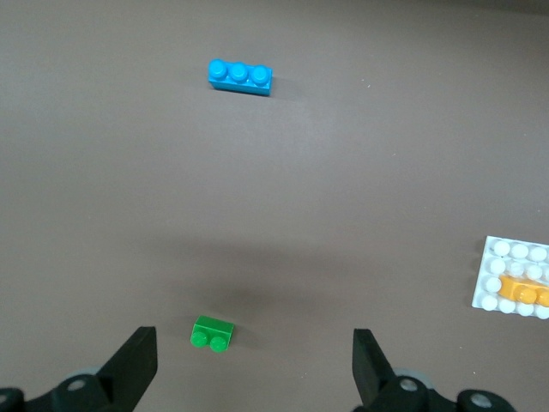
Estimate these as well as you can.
* **TCP approach offset of the blue brick at (x=241, y=77):** 35.6 cm
* **end effector lateral offset to the green brick at (x=214, y=332):** 9.2 cm left
* **wrist-cam end effector alignment to the blue brick at (x=241, y=77):** 4.4 cm left / 23.1 cm up
